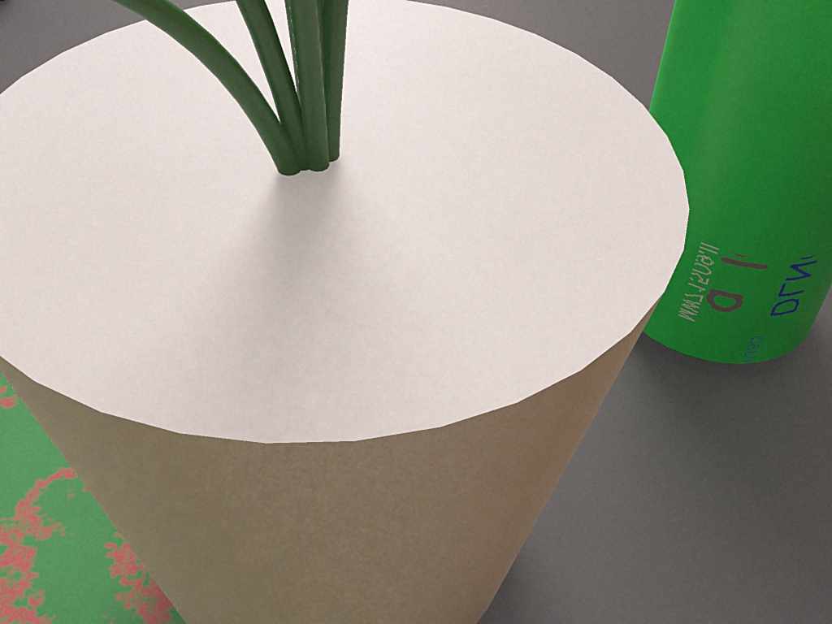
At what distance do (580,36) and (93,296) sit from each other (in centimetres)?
35.8

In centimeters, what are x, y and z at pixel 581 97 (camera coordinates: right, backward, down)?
(3.2, -17.8, -4.1)

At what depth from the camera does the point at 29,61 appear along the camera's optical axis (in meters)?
0.409

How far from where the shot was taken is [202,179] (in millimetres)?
155

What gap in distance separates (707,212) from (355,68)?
11.4 cm

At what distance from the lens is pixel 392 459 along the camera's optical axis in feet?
0.401

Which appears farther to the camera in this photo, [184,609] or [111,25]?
[111,25]

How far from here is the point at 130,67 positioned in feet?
0.594

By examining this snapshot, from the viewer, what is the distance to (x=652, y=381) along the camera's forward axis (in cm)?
28.1

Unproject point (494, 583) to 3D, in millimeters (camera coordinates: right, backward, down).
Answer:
(17, -197, 58)

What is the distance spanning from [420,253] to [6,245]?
63mm

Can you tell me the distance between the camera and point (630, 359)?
288 millimetres

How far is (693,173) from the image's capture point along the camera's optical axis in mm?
245

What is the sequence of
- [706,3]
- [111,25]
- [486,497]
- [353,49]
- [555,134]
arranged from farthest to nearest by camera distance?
[111,25]
[706,3]
[353,49]
[555,134]
[486,497]

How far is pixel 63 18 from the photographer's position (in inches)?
17.29

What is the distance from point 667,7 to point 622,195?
35.3cm

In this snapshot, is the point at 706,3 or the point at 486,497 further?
the point at 706,3

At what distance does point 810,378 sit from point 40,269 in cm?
23.2

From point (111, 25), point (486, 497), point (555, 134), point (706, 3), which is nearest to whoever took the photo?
point (486, 497)

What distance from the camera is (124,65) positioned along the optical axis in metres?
0.182

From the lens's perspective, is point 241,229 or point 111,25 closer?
point 241,229

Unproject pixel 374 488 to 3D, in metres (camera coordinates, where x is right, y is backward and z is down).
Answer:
(-0.006, -0.128, 0.025)
